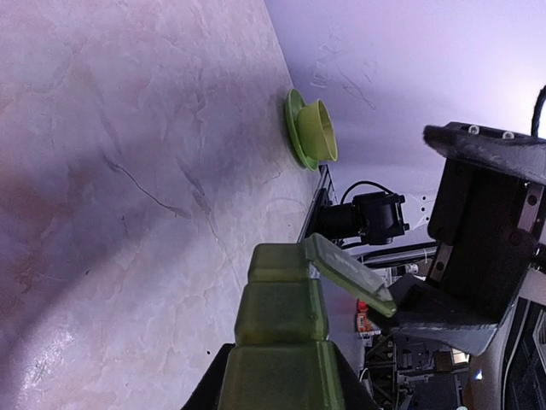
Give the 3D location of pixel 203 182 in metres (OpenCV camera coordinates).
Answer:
(-0.057, -0.018, 0.238)

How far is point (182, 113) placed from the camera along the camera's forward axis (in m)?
0.224

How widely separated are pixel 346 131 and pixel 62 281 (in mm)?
655

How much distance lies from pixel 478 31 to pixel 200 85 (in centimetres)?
62.8

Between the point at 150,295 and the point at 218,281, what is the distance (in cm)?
7.5

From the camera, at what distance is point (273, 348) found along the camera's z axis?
0.064 metres

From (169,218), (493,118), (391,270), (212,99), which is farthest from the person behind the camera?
(391,270)

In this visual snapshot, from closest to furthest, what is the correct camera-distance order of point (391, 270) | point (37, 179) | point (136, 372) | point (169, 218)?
point (37, 179) → point (136, 372) → point (169, 218) → point (391, 270)

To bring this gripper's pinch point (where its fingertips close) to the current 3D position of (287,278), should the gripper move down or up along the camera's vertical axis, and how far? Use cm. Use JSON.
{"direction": "up", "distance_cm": 2.8}

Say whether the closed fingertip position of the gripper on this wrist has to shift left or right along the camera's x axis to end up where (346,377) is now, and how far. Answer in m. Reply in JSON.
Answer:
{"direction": "right", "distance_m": 0.018}

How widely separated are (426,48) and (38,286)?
0.722m

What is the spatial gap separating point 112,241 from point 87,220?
19 mm

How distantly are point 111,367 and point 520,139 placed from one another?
0.733 feet

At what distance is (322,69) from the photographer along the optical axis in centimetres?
62.0

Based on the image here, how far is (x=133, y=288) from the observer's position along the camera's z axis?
0.503ft

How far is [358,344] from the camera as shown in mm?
753

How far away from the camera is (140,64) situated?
0.601ft

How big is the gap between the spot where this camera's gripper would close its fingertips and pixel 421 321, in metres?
0.069

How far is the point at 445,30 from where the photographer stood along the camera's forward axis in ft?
1.657

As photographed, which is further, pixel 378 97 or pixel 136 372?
pixel 378 97

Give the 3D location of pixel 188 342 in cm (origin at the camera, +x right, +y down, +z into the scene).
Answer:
(-5.8, 9.2, 18.5)

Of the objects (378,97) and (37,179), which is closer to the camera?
(37,179)

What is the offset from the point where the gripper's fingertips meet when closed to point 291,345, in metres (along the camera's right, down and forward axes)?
(0.003, -0.018, -0.028)

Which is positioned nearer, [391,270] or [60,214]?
[60,214]

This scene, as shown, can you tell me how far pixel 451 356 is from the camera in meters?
2.830

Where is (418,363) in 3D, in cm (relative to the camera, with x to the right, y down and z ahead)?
(179.5, 196.3, 310.2)

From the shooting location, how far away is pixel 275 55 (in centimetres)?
49.7
